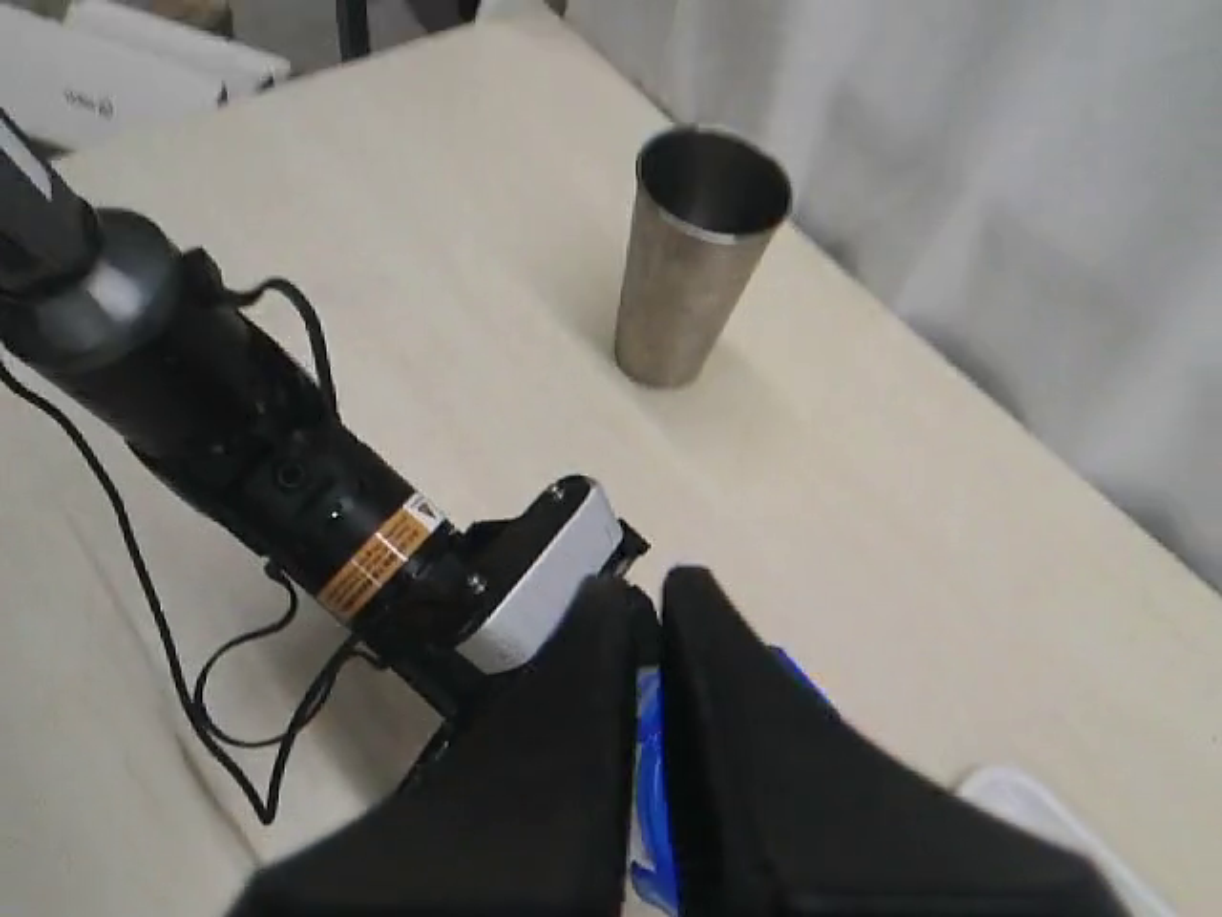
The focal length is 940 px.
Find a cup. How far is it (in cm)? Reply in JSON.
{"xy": [715, 195], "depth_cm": 58.1}
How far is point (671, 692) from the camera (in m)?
0.102
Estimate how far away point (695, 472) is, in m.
0.605
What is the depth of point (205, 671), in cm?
47.0
